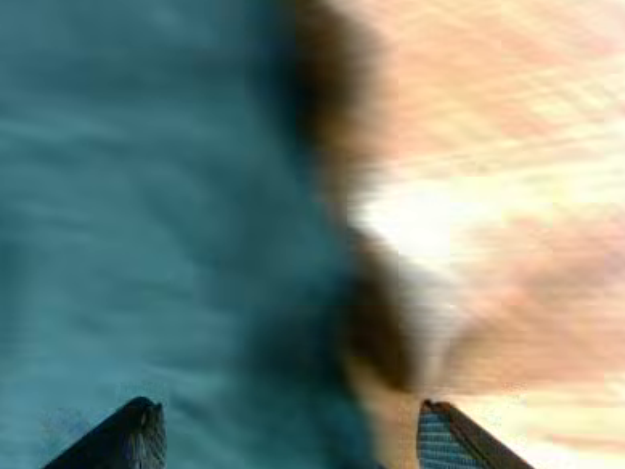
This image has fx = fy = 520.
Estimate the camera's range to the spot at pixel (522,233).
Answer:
3.3 inches
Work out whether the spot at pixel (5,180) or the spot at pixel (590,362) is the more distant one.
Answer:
the spot at pixel (5,180)
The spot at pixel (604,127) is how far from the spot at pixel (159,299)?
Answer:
4.1 inches
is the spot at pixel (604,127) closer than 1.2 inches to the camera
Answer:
no
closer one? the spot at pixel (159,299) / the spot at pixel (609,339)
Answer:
the spot at pixel (609,339)
